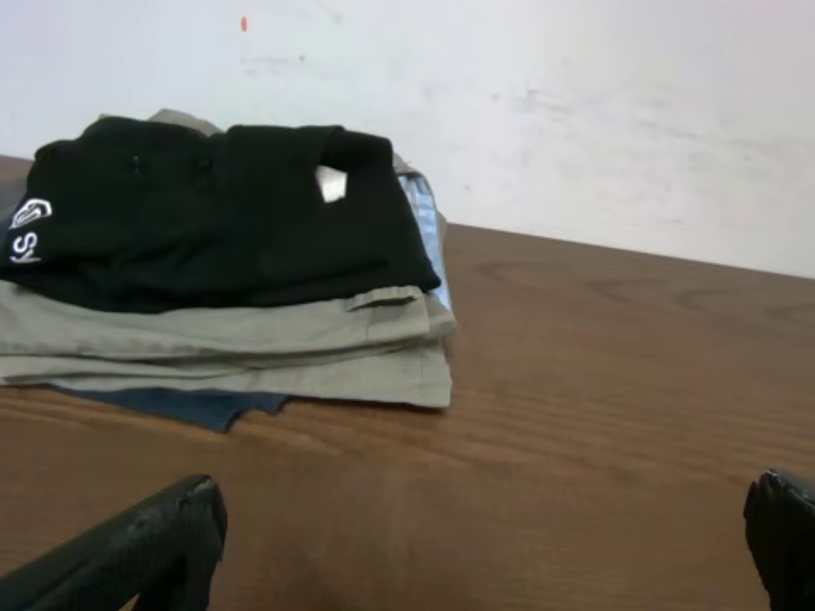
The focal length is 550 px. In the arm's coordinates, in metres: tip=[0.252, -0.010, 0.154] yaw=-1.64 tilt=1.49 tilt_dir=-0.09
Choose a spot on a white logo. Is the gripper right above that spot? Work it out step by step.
White logo: at (36, 209)
Going straight down, the gripper lands: below the picture
Error right in the picture ≈ -0.231 m
Error up in the picture ≈ 0.213 m
Picture right, in the arm's axes = (cos(yaw), sin(yaw)) = (cos(-1.64), sin(-1.64)) = (-0.069, -0.998)
Picture up, in the arm's axes = (-sin(yaw), cos(yaw)) = (0.998, -0.069)
Move = error right · picture right + error up · picture up = -0.231 · (-0.069, -0.998) + 0.213 · (0.998, -0.069) = (0.229, 0.216) m
New position = tip + move = (0.252, -0.010) + (0.229, 0.216) = (0.481, 0.206) m
Length of the move = √(0.229² + 0.216²) = 0.315 m
Lined up (within 0.02 m)? 0.315 ≥ 0.02, so no
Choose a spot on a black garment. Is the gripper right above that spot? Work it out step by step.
Black garment: at (172, 219)
Going straight down, the gripper lands: below the picture
Error right in the picture ≈ -0.171 m
Error up in the picture ≈ 0.235 m
Picture right, in the arm's axes = (cos(yaw), sin(yaw)) = (cos(-1.64), sin(-1.64)) = (-0.069, -0.998)
Picture up, in the arm's axes = (-sin(yaw), cos(yaw)) = (0.998, -0.069)
Move = error right · picture right + error up · picture up = -0.171 · (-0.069, -0.998) + 0.235 · (0.998, -0.069) = (0.246, 0.154) m
New position = tip + move = (0.252, -0.010) + (0.246, 0.154) = (0.498, 0.144) m
Length of the move = √(0.246² + 0.154²) = 0.290 m
Lined up (within 0.02 m)? 0.290 ≥ 0.02, so no
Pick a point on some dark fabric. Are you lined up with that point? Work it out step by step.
Dark fabric: at (206, 408)
Going straight down, the gripper lands: below the picture
Error right in the picture ≈ -0.132 m
Error up in the picture ≈ 0.177 m
Picture right, in the arm's axes = (cos(yaw), sin(yaw)) = (cos(-1.64), sin(-1.64)) = (-0.069, -0.998)
Picture up, in the arm's axes = (-sin(yaw), cos(yaw)) = (0.998, -0.069)
Move = error right · picture right + error up · picture up = -0.132 · (-0.069, -0.998) + 0.177 · (0.998, -0.069) = (0.186, 0.120) m
New position = tip + move = (0.252, -0.010) + (0.186, 0.120) = (0.438, 0.110) m
Length of the move = √(0.186² + 0.120²) = 0.221 m
Lined up (within 0.02 m)? 0.221 ≥ 0.02, so no
